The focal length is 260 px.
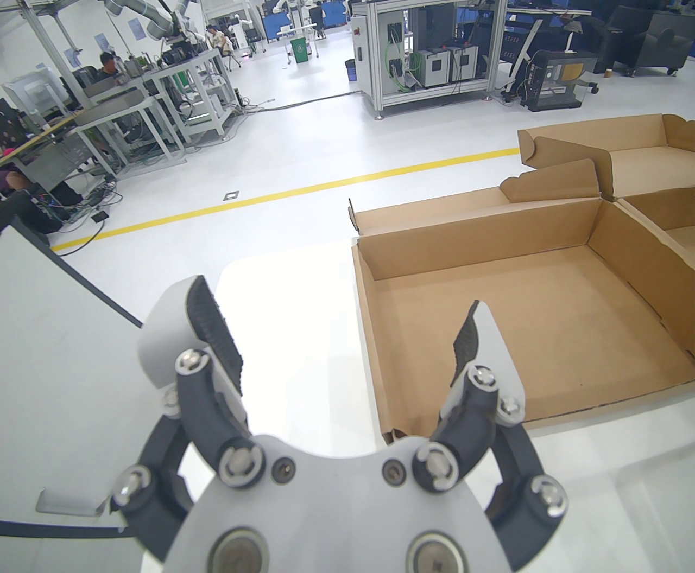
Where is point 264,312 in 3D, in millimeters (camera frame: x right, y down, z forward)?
(-105, 32, 367)

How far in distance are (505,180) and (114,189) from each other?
3.906 metres

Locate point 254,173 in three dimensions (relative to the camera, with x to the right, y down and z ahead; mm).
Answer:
(-781, -1076, 2364)

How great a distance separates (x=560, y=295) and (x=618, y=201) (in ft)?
0.452

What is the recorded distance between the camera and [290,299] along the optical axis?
14.82 inches

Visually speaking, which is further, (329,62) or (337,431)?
(329,62)

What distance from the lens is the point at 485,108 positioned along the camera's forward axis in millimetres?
2430

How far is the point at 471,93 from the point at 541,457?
3.664 metres

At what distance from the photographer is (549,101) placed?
218.3 cm

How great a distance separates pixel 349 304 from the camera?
1.167 feet

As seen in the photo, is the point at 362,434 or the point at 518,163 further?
the point at 518,163

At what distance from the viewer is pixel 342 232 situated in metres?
1.590

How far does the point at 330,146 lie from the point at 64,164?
2.986 meters

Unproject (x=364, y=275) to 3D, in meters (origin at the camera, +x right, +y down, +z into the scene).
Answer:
(0.028, -0.017, 0.296)

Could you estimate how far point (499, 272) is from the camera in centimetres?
33.4

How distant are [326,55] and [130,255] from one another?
18.210ft

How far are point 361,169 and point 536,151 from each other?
1784mm

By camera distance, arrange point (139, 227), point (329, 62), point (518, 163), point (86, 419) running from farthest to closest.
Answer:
point (329, 62), point (139, 227), point (518, 163), point (86, 419)

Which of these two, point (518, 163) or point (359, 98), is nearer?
point (518, 163)

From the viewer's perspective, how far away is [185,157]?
302.3 centimetres

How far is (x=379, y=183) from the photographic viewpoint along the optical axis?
187.9 centimetres

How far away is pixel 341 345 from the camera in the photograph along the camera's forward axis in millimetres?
316

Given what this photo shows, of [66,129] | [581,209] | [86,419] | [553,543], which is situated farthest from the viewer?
[66,129]
